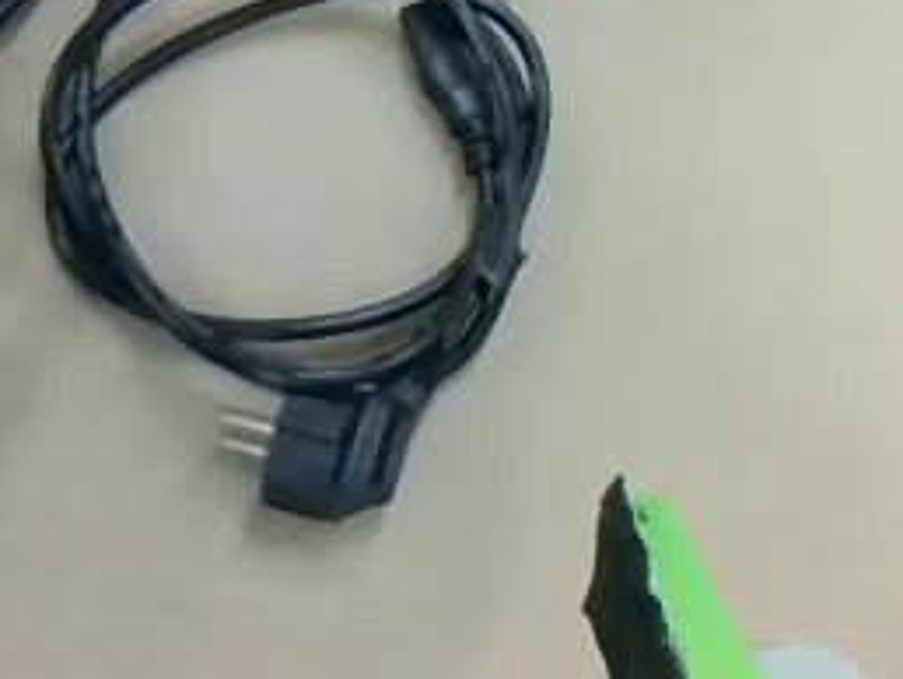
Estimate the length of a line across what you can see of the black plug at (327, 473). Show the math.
Physical size ≈ 3.4 cm
Endpoints: (322, 398), (331, 521)
Apparent size = √((331 − 322)² + (521 − 398)²) = 123 px
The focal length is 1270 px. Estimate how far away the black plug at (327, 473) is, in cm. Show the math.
Depth = focal length × physical size / apparent size = 1270 × 3.4 / 123 = 35.1 cm
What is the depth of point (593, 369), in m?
0.382
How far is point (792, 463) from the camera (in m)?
0.375
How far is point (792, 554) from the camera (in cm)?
36.7
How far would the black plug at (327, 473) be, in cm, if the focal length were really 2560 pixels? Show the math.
Depth = focal length × physical size / apparent size = 2560 × 3.4 / 123 = 70.8 cm
